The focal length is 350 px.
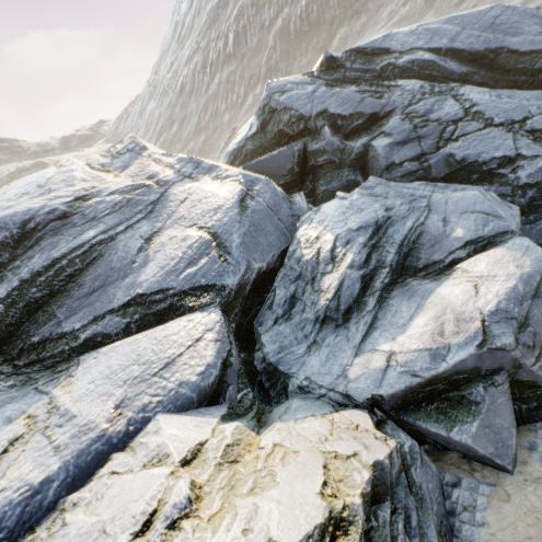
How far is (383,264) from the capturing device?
7.89 m

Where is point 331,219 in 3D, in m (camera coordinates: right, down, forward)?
(1.64, -1.38, 9.61)

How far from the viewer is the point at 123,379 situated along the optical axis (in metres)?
5.88

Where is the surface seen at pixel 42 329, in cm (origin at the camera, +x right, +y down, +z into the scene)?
(-544, 140, 827)

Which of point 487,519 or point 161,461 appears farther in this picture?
point 487,519

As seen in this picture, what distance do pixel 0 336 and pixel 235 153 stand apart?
42.5 ft

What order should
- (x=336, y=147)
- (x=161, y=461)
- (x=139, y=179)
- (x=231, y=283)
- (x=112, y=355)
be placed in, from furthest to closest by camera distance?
(x=336, y=147) → (x=139, y=179) → (x=231, y=283) → (x=112, y=355) → (x=161, y=461)

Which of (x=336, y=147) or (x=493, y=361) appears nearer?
(x=493, y=361)

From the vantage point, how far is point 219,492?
3.59 metres

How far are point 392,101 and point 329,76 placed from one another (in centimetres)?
360

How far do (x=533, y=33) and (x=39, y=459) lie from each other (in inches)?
761

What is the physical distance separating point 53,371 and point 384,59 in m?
15.7

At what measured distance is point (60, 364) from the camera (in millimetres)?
7545

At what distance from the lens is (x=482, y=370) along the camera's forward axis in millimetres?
5611

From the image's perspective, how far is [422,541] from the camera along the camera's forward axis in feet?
14.2

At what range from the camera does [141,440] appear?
4691 mm

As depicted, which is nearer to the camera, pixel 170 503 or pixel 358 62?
pixel 170 503

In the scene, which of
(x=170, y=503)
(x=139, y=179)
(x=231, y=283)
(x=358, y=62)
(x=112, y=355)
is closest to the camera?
(x=170, y=503)

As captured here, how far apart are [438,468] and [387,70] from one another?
14235 millimetres

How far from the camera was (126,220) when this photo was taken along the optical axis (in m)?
10.1

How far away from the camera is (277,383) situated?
777 cm

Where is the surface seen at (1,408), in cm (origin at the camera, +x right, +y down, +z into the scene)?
(-513, 264, 656)

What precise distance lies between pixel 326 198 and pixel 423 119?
427cm
